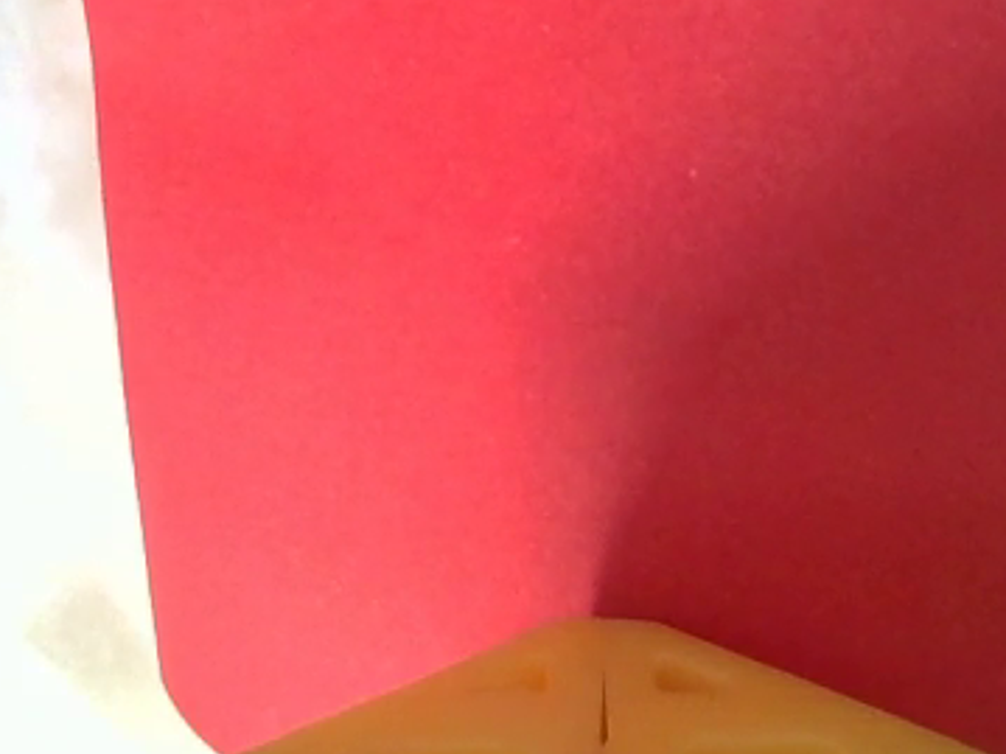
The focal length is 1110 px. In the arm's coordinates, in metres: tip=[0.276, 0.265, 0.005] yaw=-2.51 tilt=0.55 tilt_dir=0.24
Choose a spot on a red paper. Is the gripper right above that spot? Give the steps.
Red paper: pixel (671, 15)
Going straight down, the gripper lands at: (613, 675)
Offset right in the picture ≈ 0.008 m
Offset up in the picture ≈ 0.055 m
Picture right, in the arm's axes = (cos(yaw), sin(yaw)) = (cos(-2.51), sin(-2.51)) = (-0.807, -0.590)
Picture up, in the arm's axes = (-sin(yaw), cos(yaw)) = (0.590, -0.807)
Move = offset right × picture right + offset up × picture up = 0.008 × (-0.807, -0.590) + 0.055 × (0.590, -0.807) = (0.026, -0.049) m
Target = tip + move = (0.276, 0.265) + (0.026, -0.049) = (0.302, 0.216) m
Length of the move = √(0.026² + (-0.049)²) = 0.055 m
Lined up (within 0.02 m)? 0.055 ≥ 0.02, so no
